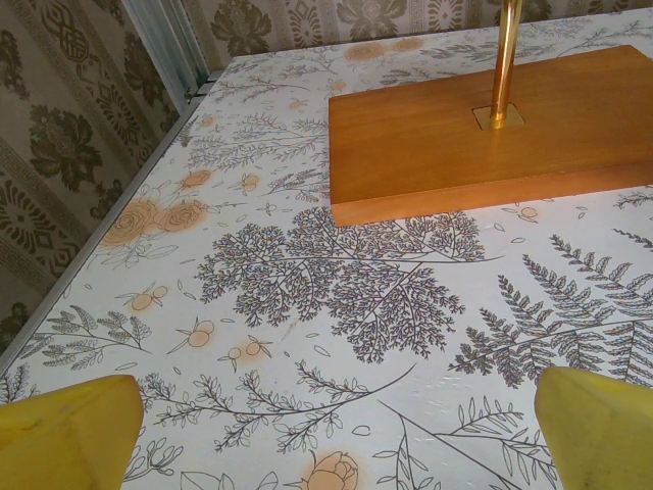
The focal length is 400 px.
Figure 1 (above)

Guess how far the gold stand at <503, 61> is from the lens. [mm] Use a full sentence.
In camera coordinates, the gold stand at <503, 61> has a depth of 219 millimeters.
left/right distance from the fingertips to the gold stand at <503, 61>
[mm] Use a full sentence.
To line the gripper up with the gold stand at <503, 61>, it needs to move 94 millimeters right.
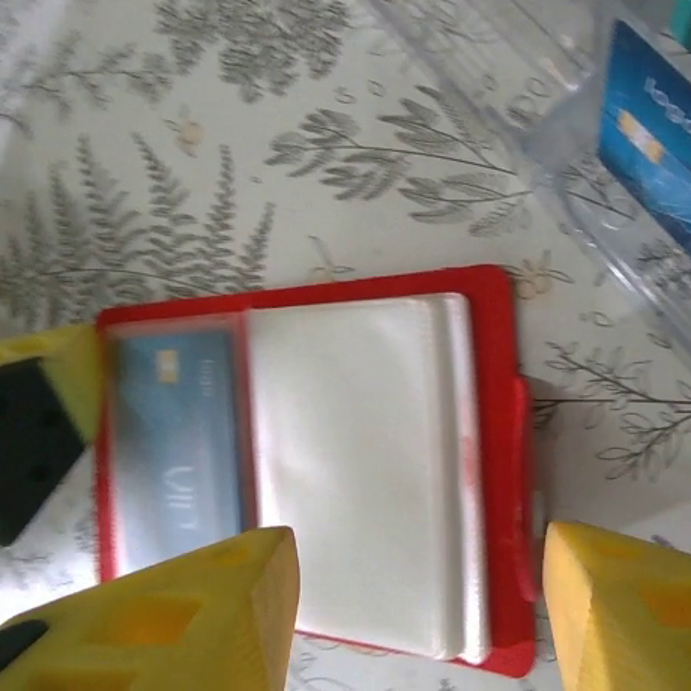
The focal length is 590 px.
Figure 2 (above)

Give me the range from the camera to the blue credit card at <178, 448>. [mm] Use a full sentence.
The blue credit card at <178, 448> sits 195 millimeters from the camera.
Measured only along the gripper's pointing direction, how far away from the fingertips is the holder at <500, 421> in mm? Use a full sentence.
Measured along the approach axis, the fingertips are short of the holder at <500, 421> by 58 millimeters.
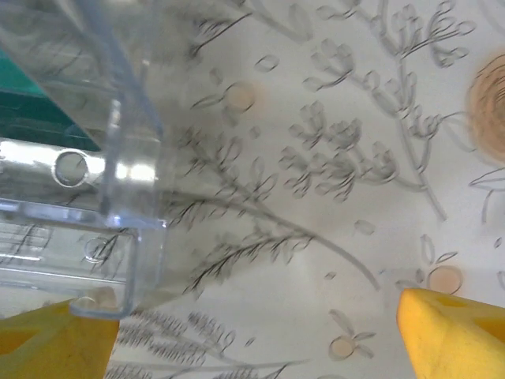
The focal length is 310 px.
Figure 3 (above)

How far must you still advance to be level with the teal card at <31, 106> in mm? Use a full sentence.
The along-axis distance from the fingertips to the teal card at <31, 106> works out to 22 millimeters.
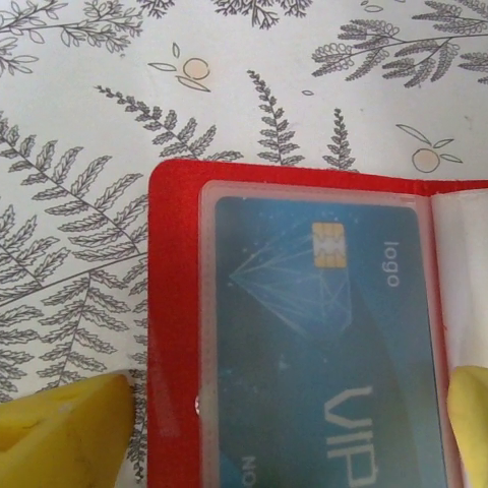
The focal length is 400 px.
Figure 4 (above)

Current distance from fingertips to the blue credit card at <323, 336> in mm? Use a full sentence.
The distance separating the blue credit card at <323, 336> from the fingertips is 16 millimeters.
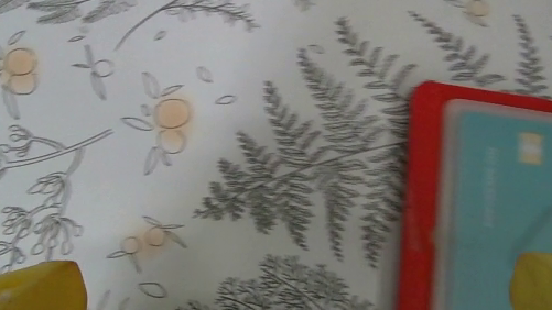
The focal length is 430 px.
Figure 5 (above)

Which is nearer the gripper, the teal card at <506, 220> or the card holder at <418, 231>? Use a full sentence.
Between the card holder at <418, 231> and the teal card at <506, 220>, the end effector is closest to the card holder.
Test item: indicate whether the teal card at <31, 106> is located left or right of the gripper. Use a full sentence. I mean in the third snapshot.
In the photo, the teal card at <31, 106> is found to the left of the gripper.
